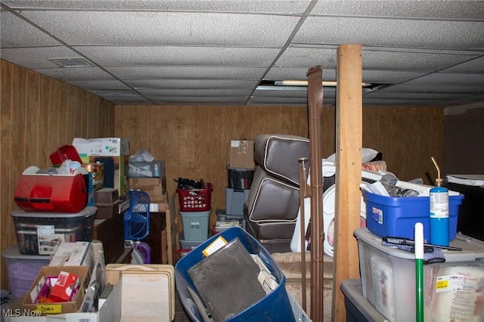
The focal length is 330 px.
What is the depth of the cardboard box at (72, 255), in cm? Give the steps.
Edges: (48, 264), (91, 264)
Actual span: about 28.6 cm
Span in pixels = 91 - 48 = 43 px
Distance from the camera = focal length * actual span / span in pixels = 330 * 28.6 / 43 = 219.5 cm
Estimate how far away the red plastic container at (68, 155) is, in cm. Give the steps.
Edges: (49, 157), (79, 155)
Actual span: about 27.5 cm
Span in pixels = sqrt((79 - 49)^2 + (157 - 155)^2) = 30 px
Distance from the camera = focal length * actual span / span in pixels = 330 * 27.5 / 30 = 302.5 cm
